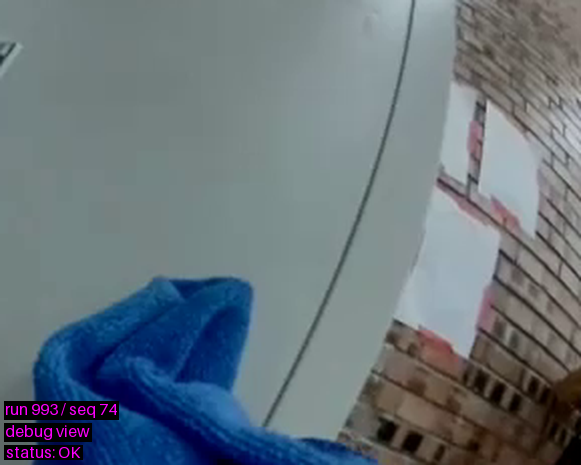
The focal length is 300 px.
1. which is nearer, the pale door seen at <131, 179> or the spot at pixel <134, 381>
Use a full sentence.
Looking at the pale door seen at <131, 179> and the spot at pixel <134, 381>, the camera sits closer to the spot at pixel <134, 381>.
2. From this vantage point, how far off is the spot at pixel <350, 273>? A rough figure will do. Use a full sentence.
The distance from the camera to the spot at pixel <350, 273> comes out to 132 mm.
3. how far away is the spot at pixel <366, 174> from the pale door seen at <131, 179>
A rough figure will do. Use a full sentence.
From the pale door seen at <131, 179> to the spot at pixel <366, 174> it is 102 mm.
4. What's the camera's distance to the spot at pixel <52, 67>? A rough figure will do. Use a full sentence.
In camera coordinates, the spot at pixel <52, 67> has a depth of 126 mm.
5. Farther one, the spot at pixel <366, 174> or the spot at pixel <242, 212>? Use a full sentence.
Of the pair the spot at pixel <366, 174> and the spot at pixel <242, 212>, the one farther out is the spot at pixel <366, 174>.
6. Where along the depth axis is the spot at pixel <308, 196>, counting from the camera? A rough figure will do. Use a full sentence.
The spot at pixel <308, 196> is at a depth of 137 mm.
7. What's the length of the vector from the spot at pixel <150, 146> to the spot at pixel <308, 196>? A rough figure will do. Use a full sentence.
A string stretched from the spot at pixel <150, 146> to the spot at pixel <308, 196> would measure 70 mm.
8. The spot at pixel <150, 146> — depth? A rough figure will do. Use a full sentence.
Measured from the camera, the spot at pixel <150, 146> is 125 mm away.
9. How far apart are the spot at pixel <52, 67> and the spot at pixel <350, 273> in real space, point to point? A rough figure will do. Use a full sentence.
The distance of the spot at pixel <52, 67> from the spot at pixel <350, 273> is about 175 mm.
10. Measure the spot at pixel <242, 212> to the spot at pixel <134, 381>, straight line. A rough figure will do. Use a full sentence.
The spot at pixel <242, 212> and the spot at pixel <134, 381> sit about 84 mm from each other.
